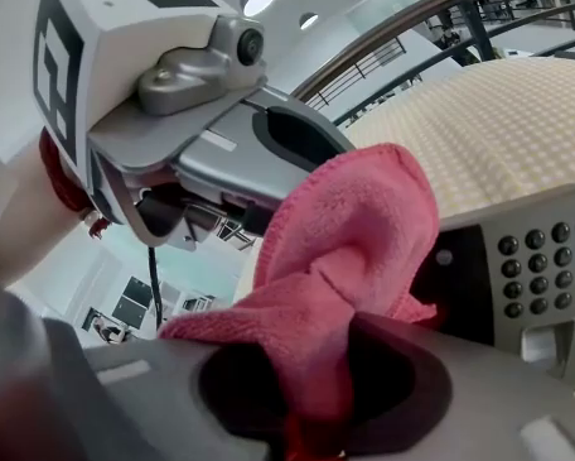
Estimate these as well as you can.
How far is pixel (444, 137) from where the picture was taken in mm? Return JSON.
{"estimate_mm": 262}
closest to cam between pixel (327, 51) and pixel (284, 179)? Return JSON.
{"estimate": "pixel (284, 179)"}
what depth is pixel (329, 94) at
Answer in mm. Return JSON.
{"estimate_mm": 5710}
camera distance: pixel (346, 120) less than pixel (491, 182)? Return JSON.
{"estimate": false}
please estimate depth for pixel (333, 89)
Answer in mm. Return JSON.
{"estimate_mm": 5583}
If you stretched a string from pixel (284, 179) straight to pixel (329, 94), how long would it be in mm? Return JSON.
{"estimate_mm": 7539}
